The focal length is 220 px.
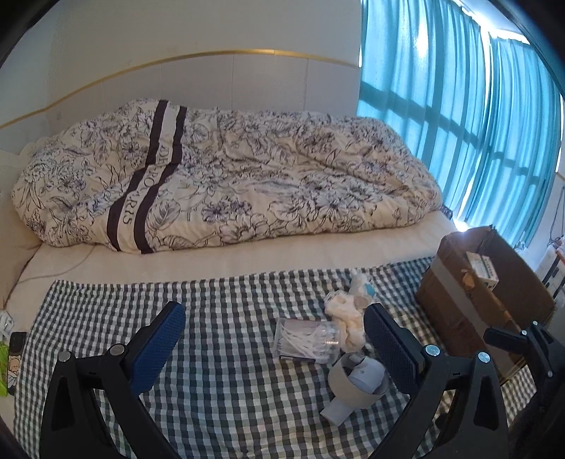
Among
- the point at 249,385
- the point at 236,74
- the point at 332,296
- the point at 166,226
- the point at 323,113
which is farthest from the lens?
the point at 236,74

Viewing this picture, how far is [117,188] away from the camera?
1.669 feet

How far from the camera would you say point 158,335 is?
0.079 metres

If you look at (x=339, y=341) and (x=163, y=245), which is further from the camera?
(x=163, y=245)

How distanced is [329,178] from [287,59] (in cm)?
83.3

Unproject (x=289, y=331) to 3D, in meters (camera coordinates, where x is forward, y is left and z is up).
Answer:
(0.283, -0.022, -0.123)

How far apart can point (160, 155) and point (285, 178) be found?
428 mm

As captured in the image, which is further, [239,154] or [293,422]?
[239,154]

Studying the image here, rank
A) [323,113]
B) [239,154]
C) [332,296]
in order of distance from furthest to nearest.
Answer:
[323,113] → [239,154] → [332,296]

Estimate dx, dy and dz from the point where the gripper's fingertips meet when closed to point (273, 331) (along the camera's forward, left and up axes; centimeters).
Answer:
(19.1, 0.0, -10.5)

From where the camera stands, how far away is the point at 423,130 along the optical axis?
123.4 cm

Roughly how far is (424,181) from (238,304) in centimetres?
63.8

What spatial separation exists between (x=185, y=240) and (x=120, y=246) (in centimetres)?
18.7

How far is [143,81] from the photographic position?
2.517ft

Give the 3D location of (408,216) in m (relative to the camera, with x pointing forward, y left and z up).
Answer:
(0.519, -0.373, 0.071)

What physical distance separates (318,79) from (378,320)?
127.6 centimetres

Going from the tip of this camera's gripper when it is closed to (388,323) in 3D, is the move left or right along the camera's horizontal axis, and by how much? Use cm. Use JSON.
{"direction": "right", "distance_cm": 5.4}

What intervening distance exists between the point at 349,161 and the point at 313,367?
1.919ft

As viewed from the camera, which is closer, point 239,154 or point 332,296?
point 332,296

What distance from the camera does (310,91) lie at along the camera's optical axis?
0.981 meters

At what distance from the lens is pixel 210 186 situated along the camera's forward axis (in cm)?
58.5

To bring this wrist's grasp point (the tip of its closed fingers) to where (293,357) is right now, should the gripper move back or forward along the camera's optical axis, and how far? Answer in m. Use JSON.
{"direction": "forward", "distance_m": 0.130}

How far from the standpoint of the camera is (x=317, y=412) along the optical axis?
8.52 inches

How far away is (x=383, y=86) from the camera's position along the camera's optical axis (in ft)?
3.347

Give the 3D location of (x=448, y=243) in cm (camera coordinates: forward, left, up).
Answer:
(27.0, -28.4, -0.1)

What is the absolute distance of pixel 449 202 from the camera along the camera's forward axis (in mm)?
1682

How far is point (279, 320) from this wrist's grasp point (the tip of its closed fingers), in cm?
18.1
